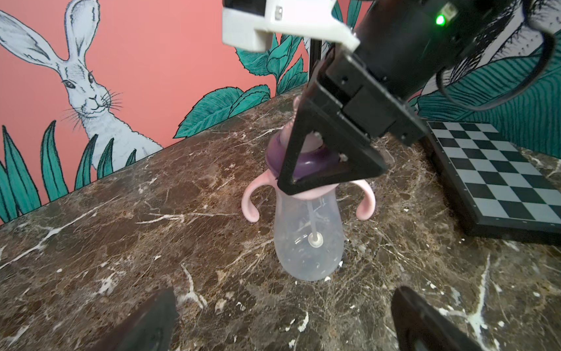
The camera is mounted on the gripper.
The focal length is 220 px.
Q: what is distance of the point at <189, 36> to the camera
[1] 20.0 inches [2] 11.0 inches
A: 1
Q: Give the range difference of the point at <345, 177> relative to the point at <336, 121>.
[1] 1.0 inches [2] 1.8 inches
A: 1
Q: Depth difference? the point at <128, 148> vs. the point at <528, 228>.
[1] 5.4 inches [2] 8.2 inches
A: 2
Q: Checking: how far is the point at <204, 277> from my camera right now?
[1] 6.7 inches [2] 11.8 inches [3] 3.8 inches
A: 2
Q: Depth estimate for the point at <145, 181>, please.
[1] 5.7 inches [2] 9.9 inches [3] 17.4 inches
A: 3
